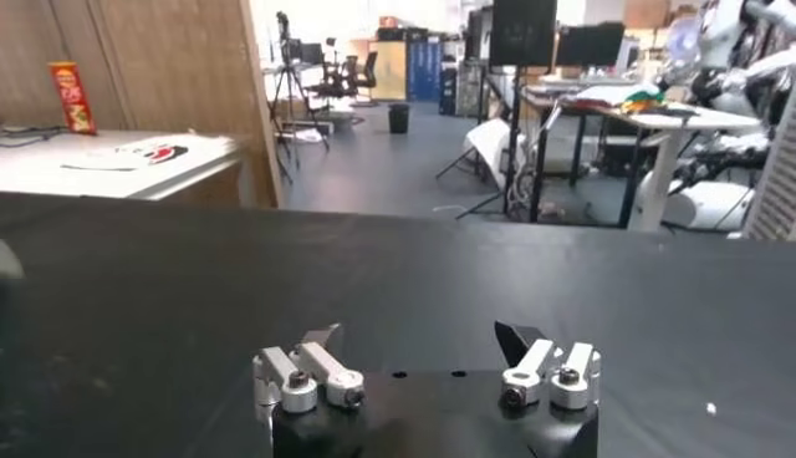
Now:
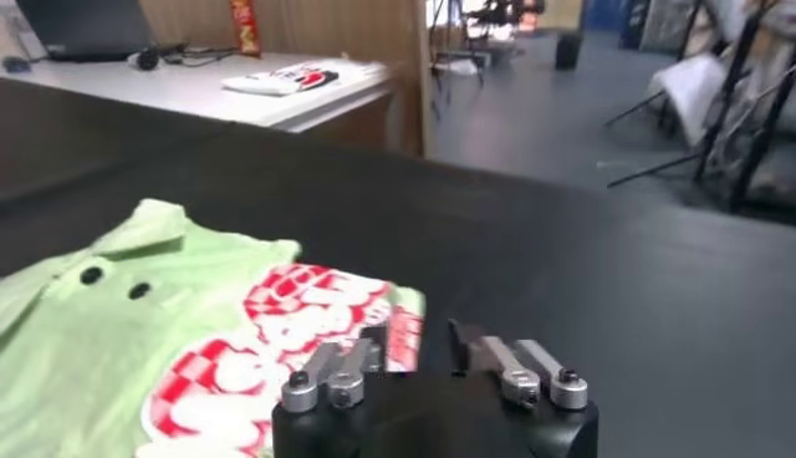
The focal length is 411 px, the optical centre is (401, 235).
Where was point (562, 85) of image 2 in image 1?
[398, 146]
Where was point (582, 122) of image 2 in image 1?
[417, 176]
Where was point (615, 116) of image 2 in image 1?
[442, 168]
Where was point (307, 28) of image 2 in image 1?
[147, 106]
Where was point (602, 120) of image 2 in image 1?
[432, 172]
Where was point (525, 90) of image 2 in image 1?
[366, 152]
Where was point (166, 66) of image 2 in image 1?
out of view
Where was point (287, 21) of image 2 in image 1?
[124, 101]
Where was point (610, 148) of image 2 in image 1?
[441, 195]
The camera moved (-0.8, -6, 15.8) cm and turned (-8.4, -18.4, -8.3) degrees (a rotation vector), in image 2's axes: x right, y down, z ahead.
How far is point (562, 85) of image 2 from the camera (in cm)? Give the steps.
In image 1: (398, 146)
Lens distortion: small
With the camera's turn undone = (398, 146) rotated by (8.4, 18.4, 8.3) degrees = (557, 84)
Shift in x = 557 - 562 = -5 px, too small to triangulate
Depth ≈ 343.9 cm
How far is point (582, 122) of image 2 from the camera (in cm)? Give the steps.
In image 1: (417, 176)
Lens distortion: small
With the camera's turn undone = (417, 176) rotated by (8.4, 18.4, 8.3) degrees = (573, 119)
Shift in x = 573 - 582 = -9 px, too small to triangulate
Depth ≈ 272.0 cm
